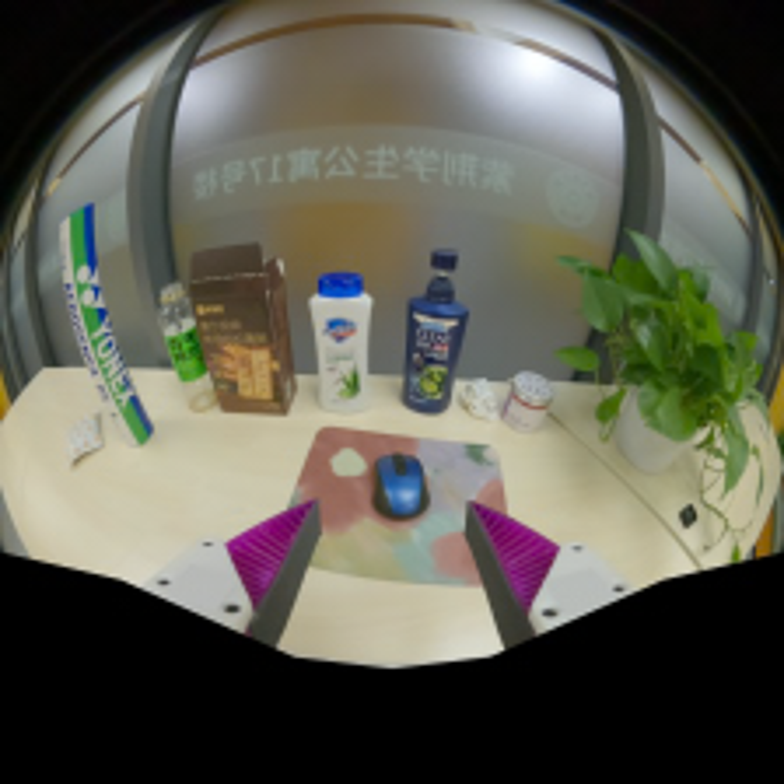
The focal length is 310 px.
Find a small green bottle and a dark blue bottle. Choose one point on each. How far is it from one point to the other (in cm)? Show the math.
Small green bottle: pixel (180, 341), depth ≈ 36.1 cm
Dark blue bottle: pixel (435, 334), depth ≈ 38.4 cm
Difference across the image ≈ 36.2 cm
Depth difference = 38.4 − 36.1 = 2.3 cm
Total distance = √(difference across the image² + depth difference²) = √(36.2² + 2.3²) = 36.3 cm
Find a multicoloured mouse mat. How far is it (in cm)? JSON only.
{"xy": [355, 470], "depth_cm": 37.4}
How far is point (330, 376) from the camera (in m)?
0.418
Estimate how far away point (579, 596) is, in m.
0.061
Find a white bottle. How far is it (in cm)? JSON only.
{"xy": [341, 337], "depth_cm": 38.2}
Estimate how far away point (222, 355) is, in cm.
37.7
